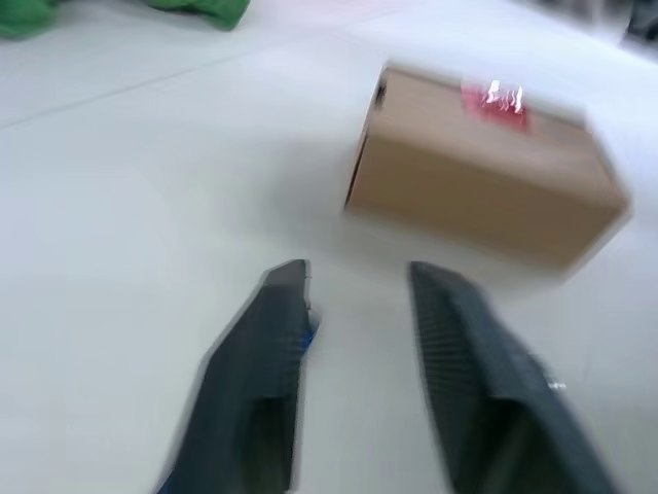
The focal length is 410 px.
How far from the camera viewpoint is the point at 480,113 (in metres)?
0.260

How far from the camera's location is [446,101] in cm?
26.3

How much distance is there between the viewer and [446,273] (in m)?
0.083

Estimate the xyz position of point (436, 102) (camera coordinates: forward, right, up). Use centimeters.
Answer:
(25.8, 7.0, 9.4)

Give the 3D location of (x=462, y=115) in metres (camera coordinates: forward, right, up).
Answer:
(0.252, 0.084, 0.083)

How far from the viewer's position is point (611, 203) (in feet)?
0.713

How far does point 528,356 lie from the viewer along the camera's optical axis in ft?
0.204

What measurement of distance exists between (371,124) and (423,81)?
0.273 ft

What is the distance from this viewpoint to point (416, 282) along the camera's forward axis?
90 millimetres

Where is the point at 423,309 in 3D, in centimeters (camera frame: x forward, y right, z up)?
(8.6, 2.0, -1.3)

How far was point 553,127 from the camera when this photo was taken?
0.267 meters

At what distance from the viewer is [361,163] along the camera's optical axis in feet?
0.776

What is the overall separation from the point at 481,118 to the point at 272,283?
223 mm

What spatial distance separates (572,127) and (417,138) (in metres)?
0.130

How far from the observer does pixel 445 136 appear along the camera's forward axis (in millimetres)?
228
